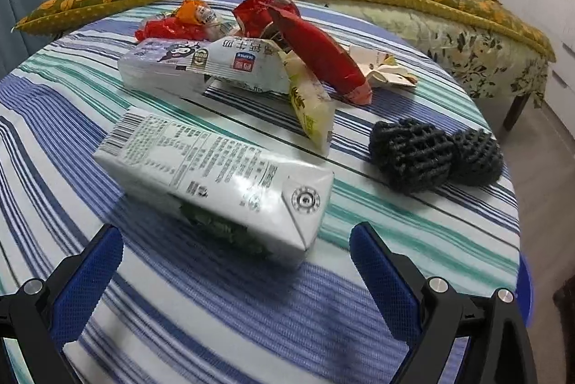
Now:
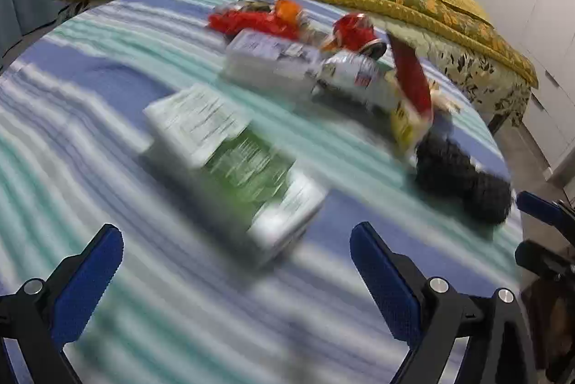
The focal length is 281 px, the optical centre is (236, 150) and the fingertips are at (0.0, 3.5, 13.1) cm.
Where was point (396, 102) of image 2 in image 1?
[290, 83]
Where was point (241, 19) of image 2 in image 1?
[150, 29]
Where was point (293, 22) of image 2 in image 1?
[193, 20]
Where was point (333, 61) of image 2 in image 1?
[207, 48]
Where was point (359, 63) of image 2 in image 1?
[239, 46]
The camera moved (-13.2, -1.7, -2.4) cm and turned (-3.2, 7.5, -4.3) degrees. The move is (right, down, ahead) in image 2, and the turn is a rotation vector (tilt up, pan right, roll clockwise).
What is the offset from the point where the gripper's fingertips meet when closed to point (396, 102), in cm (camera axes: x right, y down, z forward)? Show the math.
Same point in image 1: (290, 83)
Lens distortion: too large to triangulate
Depth ≈ 23.3 cm
Right of the camera ≈ 15.2 cm
Down from the camera ≈ -4.6 cm
Offset = (right, down, depth) − fingertips = (15.2, -4.6, 23.3) − (0.0, 3.5, 13.1) = (15.2, -8.1, 10.2) cm
If I closed now, would that point be between the fingertips? no
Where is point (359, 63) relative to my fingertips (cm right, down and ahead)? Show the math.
Same point in image 1: (239, 46)
Lens distortion: too large to triangulate
Depth ≈ 23.3 cm
Right of the camera ≈ 11.3 cm
Down from the camera ≈ -8.0 cm
Offset = (right, down, depth) − fingertips = (11.3, -8.0, 23.3) − (0.0, 3.5, 13.1) = (11.3, -11.5, 10.2) cm
If I closed now, would that point be between the fingertips? no
